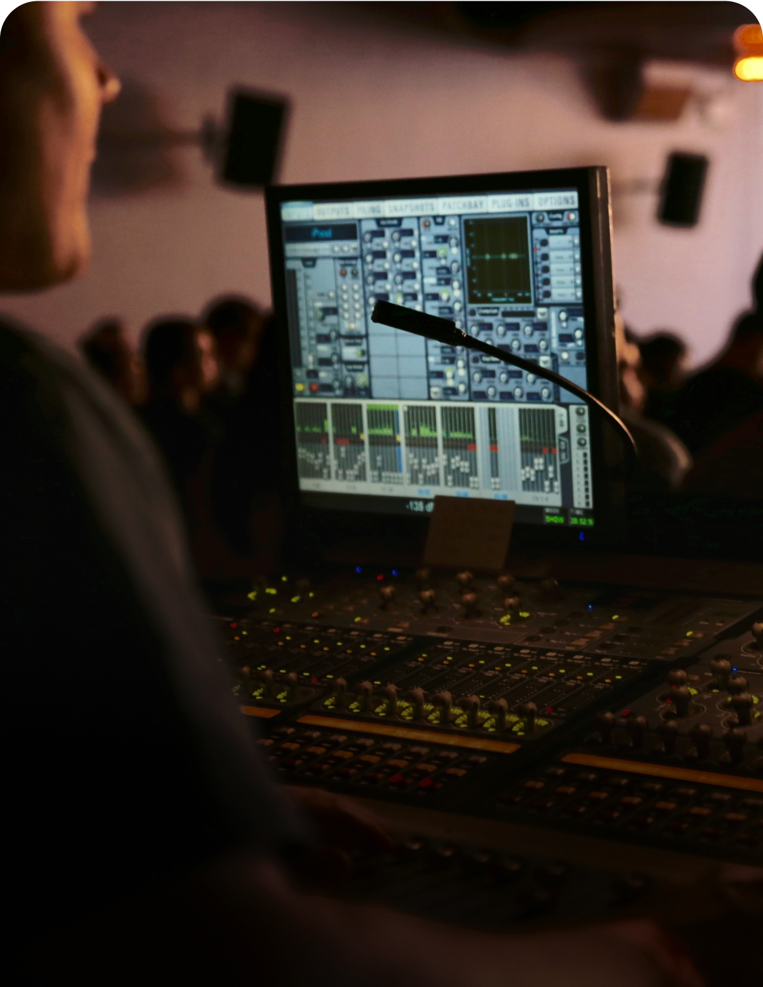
Q: Let me know whether the computer monitor exceeds 0.2 m in width. Answer yes or no.
A: yes
Q: how wide would u say the paper note on desk is
[m]
A: 0.08
Q: What is the direct line distance between the mixing console near (508, 614) and the paper note on desk near (469, 533), in m?
A: 0.12
Q: What is the distance between the camera and the gooseneck microphone near (482, 346), in m?
A: 1.43
